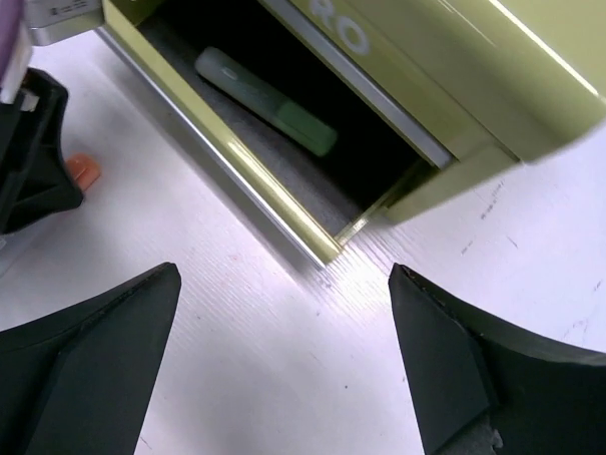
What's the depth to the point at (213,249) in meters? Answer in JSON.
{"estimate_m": 0.306}
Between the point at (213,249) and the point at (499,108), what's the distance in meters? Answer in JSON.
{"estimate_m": 0.229}
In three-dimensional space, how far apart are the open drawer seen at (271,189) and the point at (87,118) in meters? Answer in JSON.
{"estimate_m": 0.191}
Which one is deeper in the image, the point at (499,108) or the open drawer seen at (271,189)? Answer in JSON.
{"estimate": "open drawer seen at (271,189)"}
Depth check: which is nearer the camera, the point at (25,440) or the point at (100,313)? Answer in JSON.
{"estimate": "point at (25,440)"}
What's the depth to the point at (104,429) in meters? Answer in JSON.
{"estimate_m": 0.094}
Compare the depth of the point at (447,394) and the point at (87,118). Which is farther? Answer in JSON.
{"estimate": "point at (87,118)"}
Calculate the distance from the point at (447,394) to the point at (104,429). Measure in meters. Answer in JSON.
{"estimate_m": 0.084}
